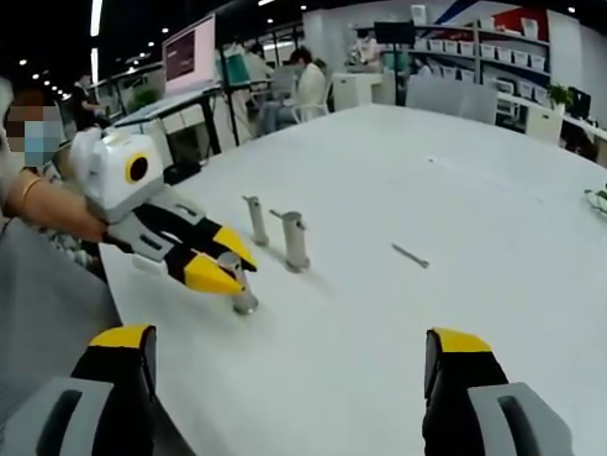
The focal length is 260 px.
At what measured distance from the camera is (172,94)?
78.3 centimetres

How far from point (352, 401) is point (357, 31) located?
5.66 metres

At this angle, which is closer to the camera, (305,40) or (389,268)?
(389,268)

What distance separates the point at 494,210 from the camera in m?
0.33

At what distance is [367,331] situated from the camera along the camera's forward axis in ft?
0.69

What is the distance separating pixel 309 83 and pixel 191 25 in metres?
1.80

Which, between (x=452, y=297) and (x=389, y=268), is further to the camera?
(x=389, y=268)

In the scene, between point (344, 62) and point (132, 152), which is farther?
point (344, 62)

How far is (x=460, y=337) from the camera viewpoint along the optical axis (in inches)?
3.47

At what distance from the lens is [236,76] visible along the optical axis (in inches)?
67.11

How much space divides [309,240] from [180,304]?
0.559 ft

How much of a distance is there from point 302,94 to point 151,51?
3.95 m

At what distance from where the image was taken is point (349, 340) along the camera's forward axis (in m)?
0.21

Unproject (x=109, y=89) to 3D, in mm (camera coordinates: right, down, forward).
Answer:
(-3597, -2588, 3379)

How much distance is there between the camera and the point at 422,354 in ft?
0.60

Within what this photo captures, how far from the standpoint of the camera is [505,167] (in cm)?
45.9

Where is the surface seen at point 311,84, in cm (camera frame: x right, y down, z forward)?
(9.7, -134.9, 221.6)

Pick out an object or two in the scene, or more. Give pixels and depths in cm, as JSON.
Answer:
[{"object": "loose cotter pin", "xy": [408, 255], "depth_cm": 28.3}]
